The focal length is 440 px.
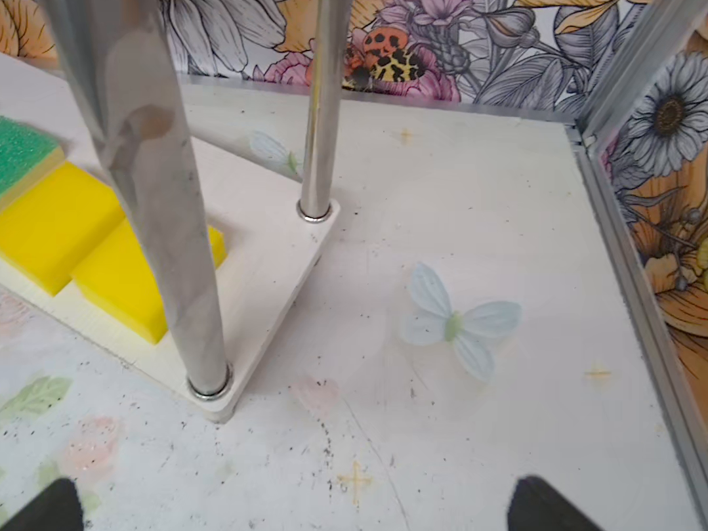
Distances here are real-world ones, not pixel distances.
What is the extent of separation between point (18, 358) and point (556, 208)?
54.5 cm

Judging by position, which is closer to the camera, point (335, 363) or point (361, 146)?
point (335, 363)

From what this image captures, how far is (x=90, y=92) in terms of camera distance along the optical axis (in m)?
0.098

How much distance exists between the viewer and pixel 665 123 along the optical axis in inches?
21.13

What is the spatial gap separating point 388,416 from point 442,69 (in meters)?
0.425

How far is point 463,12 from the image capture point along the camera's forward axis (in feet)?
1.731

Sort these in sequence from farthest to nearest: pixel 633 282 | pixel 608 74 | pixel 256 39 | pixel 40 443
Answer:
1. pixel 608 74
2. pixel 256 39
3. pixel 633 282
4. pixel 40 443

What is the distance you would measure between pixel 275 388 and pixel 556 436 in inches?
8.90

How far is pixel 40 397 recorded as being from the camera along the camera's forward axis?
1.062 feet

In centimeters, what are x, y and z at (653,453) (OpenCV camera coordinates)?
(23.1, 13.7, 38.6)

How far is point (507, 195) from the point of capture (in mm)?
515

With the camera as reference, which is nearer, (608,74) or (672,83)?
(672,83)

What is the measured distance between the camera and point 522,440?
373 mm

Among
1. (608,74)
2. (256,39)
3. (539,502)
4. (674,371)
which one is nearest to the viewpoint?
(539,502)

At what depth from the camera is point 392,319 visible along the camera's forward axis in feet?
1.347

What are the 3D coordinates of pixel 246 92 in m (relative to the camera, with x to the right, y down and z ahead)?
(-0.142, -0.209, 0.550)

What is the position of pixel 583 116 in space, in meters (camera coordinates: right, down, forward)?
(0.300, -0.187, 0.629)

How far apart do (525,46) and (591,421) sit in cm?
40.8

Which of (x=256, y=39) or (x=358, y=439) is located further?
(x=256, y=39)

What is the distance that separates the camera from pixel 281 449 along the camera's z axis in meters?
0.336

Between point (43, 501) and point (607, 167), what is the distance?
2.266ft

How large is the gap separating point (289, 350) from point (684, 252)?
1.362 ft

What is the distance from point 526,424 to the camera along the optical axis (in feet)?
1.248
